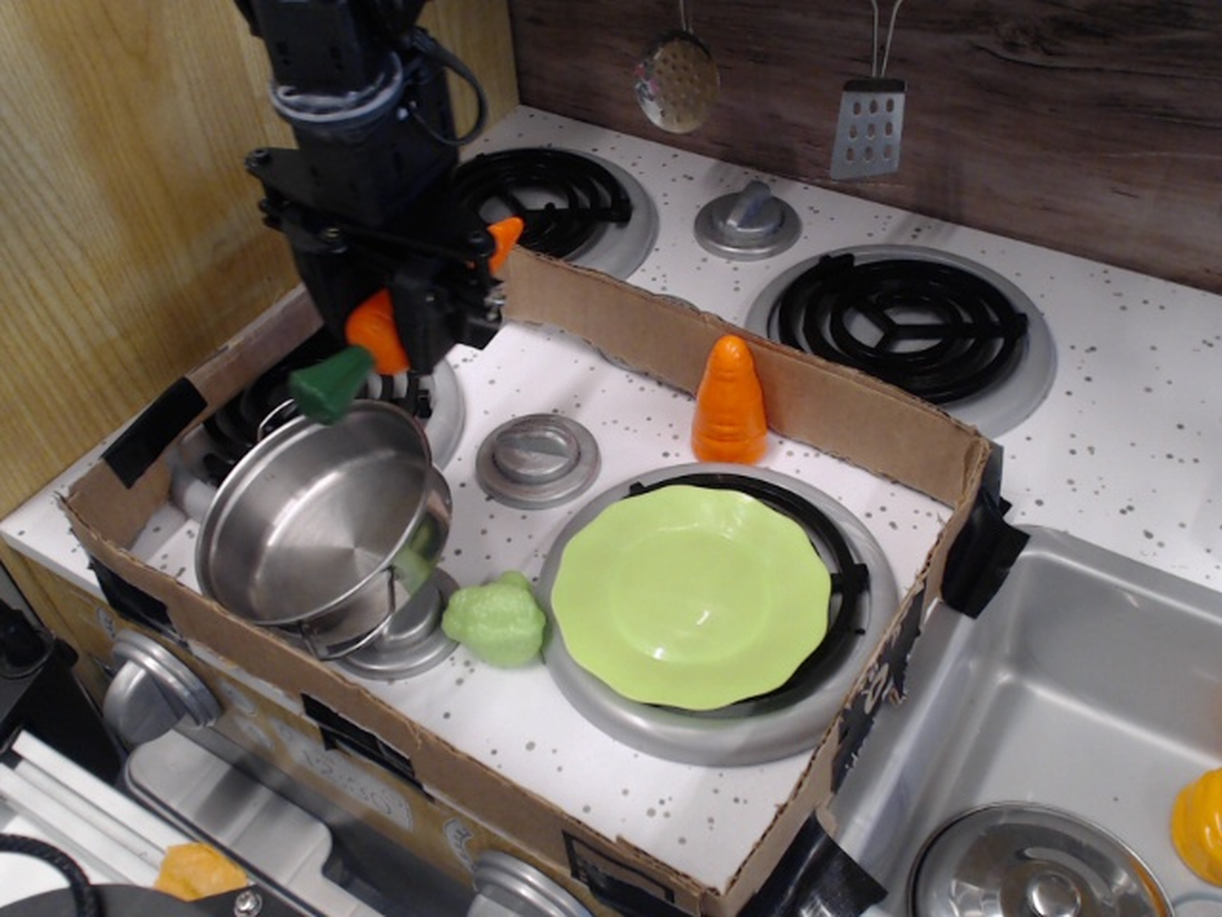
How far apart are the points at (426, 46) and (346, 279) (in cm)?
9.5
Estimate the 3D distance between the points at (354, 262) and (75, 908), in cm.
23.3
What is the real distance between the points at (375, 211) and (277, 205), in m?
0.061
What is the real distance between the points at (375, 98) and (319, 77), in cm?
1.6
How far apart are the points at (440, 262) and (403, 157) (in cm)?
3.5
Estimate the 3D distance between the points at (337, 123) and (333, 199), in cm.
4.1
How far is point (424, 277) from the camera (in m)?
0.378
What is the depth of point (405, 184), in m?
0.374
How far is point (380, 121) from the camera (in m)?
0.350
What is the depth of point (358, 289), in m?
0.426
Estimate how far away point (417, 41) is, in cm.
35.9
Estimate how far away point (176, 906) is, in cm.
26.7
